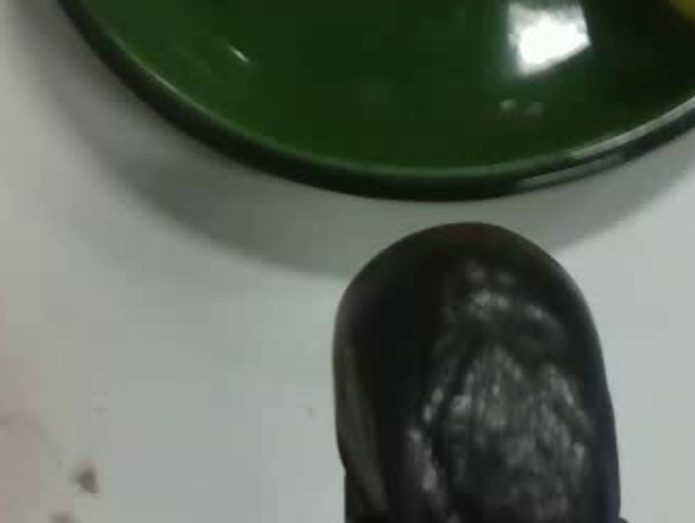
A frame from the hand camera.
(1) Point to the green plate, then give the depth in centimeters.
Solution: (236, 81), 34.1 centimetres
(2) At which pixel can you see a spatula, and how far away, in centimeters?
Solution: I'd need a view that shows the spatula, and this one doesn't.
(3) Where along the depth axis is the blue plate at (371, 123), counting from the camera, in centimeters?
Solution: I can't find the blue plate in this picture.
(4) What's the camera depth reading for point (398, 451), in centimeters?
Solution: Its depth is about 15.5 centimetres.
